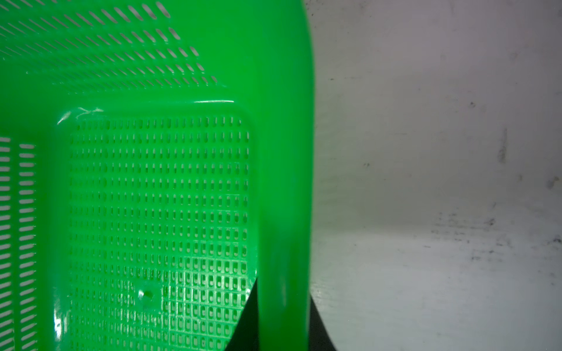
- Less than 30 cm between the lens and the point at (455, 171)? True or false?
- true
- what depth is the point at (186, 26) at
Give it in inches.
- Around 4 in.
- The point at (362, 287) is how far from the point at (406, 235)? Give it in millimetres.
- Somewhere around 46 mm.
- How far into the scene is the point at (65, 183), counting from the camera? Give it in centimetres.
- Maybe 17 cm.
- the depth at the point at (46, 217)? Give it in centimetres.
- Its depth is about 17 cm.
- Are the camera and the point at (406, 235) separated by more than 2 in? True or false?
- true
